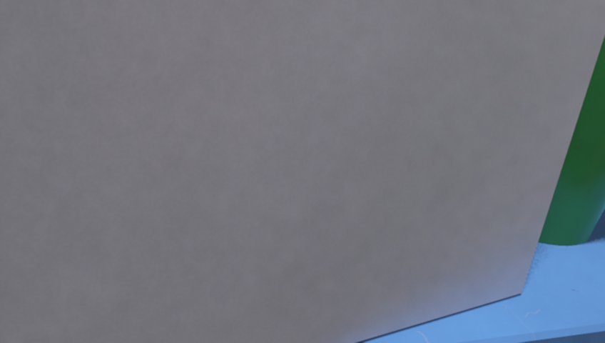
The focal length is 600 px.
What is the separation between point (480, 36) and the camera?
0.583ft

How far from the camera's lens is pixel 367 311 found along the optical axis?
0.20m

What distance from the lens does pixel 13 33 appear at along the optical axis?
4.34 inches

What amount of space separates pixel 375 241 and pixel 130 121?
0.292 feet

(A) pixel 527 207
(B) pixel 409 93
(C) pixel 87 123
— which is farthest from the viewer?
(A) pixel 527 207

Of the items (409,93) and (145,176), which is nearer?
(145,176)

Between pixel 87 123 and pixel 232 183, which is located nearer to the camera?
pixel 87 123

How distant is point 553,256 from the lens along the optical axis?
0.29 m

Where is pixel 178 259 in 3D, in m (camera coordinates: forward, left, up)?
(0.149, 0.031, -0.022)

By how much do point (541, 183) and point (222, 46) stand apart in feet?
0.48

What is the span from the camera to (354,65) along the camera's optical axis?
0.16m

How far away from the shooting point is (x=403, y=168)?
7.13 inches

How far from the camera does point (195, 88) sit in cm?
13.4

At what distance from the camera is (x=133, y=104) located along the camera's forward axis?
0.13m

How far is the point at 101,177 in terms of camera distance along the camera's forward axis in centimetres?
13.0

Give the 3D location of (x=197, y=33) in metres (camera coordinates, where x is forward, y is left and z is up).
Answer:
(0.129, 0.022, 0.030)

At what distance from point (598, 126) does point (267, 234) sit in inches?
7.26

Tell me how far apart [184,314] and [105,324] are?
0.02 meters

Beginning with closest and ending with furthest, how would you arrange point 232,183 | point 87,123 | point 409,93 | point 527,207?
1. point 87,123
2. point 232,183
3. point 409,93
4. point 527,207

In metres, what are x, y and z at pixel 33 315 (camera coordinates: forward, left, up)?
(0.133, 0.060, -0.032)

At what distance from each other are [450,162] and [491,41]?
0.128 feet
